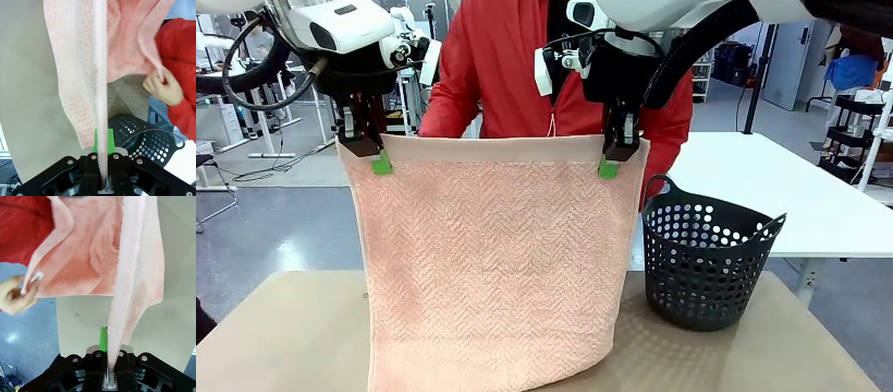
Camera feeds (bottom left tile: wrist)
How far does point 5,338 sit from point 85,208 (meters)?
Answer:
2.881 meters
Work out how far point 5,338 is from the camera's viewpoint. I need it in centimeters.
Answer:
240.5 centimeters
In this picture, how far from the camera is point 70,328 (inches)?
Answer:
25.1 inches
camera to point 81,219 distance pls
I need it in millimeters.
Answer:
442 millimeters
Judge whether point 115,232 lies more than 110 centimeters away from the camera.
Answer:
nope
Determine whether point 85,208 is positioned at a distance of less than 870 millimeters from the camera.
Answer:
yep
